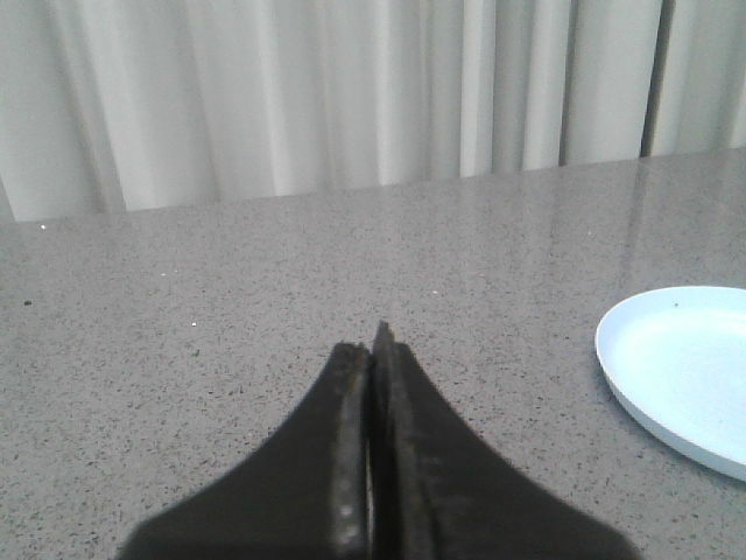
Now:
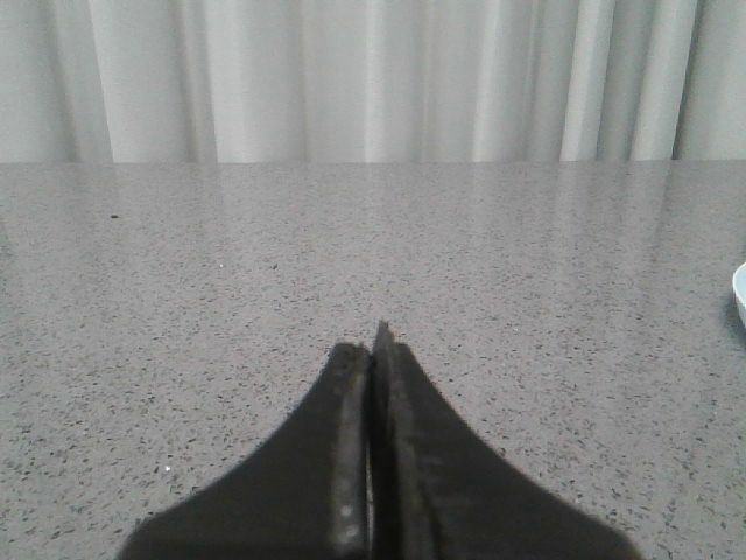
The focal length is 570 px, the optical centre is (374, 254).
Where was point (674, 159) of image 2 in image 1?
[561, 165]
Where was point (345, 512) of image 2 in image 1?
on the gripper
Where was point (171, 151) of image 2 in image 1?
[75, 199]
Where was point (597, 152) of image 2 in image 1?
[492, 162]
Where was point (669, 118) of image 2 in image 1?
[553, 127]
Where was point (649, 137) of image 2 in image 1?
[537, 145]
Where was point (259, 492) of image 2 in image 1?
on the gripper
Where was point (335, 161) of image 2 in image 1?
[246, 193]
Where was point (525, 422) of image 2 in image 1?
hidden
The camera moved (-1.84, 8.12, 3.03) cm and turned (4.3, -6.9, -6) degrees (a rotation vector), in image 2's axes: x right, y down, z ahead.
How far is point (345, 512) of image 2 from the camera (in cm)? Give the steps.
Same point in image 1: it moves with the camera, so can't triangulate
Depth by eye ≈ 6.3 cm
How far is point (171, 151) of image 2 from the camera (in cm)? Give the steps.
Same point in image 1: (75, 199)
Lens distortion: small
Without the rotation = (75, 199) rotated by (-4.3, 6.9, 6) degrees = (164, 218)
Disparity in y = 218 - 151 = 67 px
Pixels from centre = 218 - 254 = -36 px
Depth = (focal length · move down - pixels from centre · move ahead) / disparity = (570 · 8.12 - (-36) · 3.03) / 67 = (4628.4 - (-109.08)) / 67 = 4737.48 / 67 = 70.7 cm
